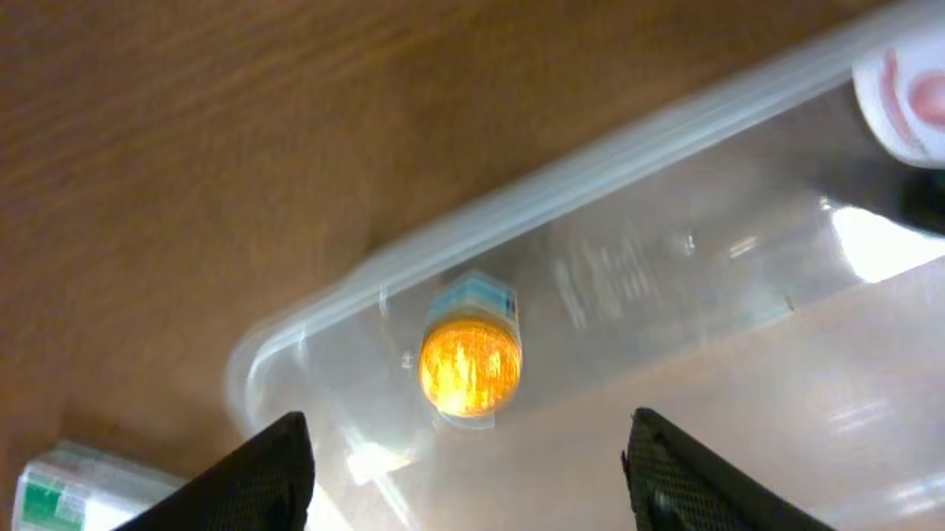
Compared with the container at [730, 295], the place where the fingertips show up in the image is lower.
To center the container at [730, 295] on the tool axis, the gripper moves 4.8 inches right and 1.6 inches down.
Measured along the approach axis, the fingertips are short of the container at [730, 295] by 5.1 inches.
